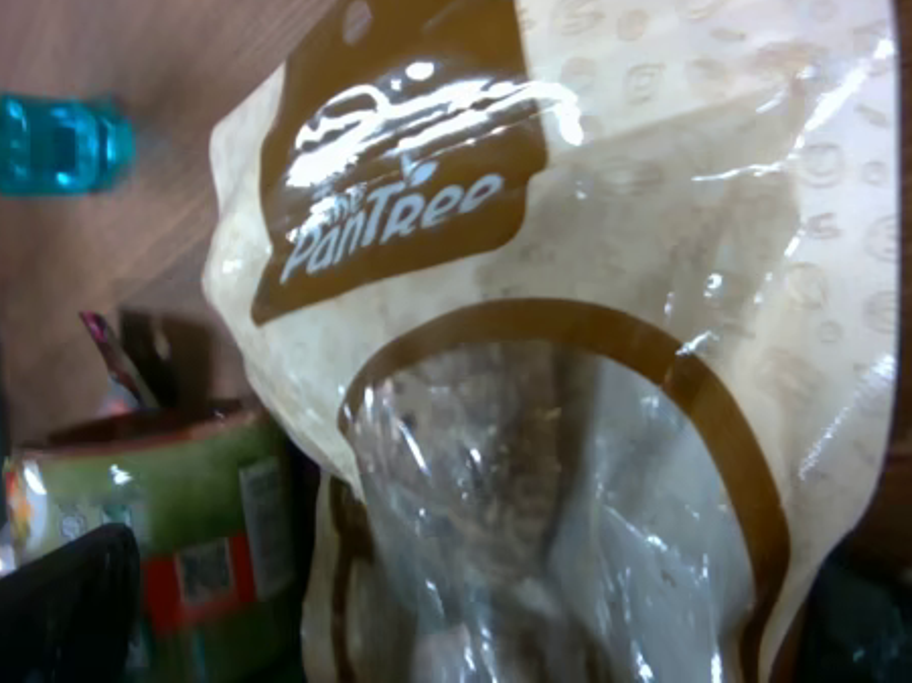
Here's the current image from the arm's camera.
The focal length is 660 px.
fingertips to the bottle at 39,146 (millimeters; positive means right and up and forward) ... [-158, +28, +176]
